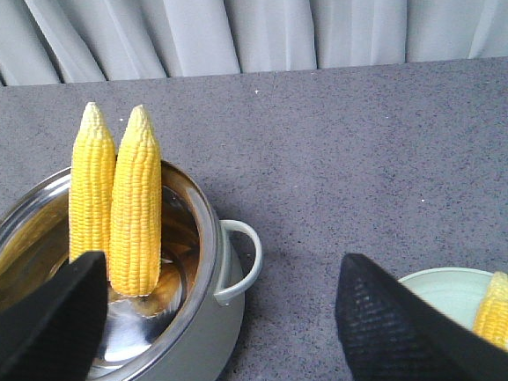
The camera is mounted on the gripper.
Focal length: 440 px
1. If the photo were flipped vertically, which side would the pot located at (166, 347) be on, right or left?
left
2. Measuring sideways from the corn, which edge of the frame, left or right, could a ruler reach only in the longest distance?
right
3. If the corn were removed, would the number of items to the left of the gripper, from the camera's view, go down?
yes
